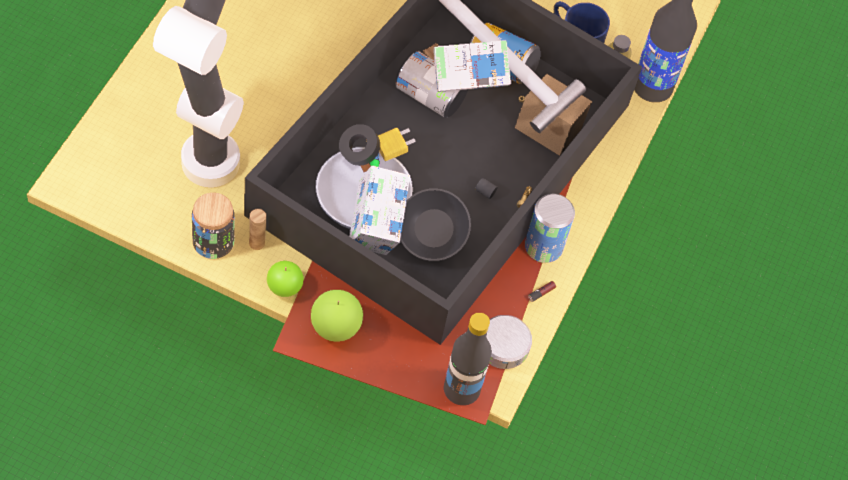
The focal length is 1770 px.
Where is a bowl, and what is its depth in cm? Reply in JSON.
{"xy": [435, 224], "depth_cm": 295.6}
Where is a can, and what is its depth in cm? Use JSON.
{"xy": [508, 341], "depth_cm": 285.2}
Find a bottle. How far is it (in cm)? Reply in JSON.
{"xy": [469, 362], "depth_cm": 270.1}
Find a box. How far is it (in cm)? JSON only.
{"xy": [379, 209], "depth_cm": 284.5}
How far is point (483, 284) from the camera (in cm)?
290.6
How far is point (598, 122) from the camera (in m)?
2.989
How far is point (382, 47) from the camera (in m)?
3.057
